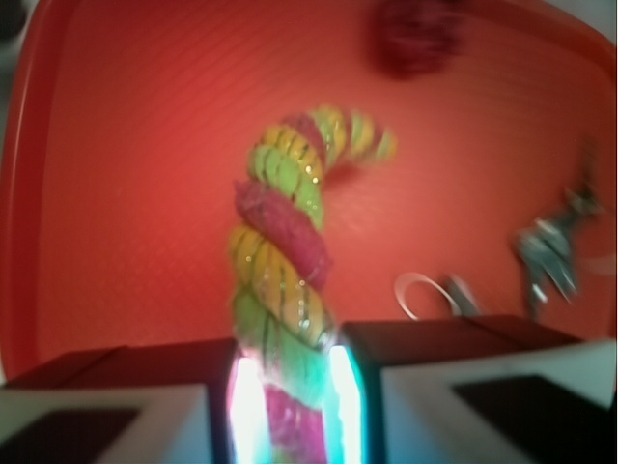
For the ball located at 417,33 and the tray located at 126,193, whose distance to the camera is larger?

the tray

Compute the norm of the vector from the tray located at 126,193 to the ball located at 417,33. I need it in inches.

7 inches

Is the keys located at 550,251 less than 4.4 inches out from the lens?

nope

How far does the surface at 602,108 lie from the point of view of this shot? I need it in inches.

7 inches

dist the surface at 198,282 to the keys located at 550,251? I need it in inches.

9 inches

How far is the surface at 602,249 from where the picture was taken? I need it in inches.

8 inches

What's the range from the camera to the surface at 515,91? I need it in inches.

7 inches

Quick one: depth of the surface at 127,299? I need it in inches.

7 inches

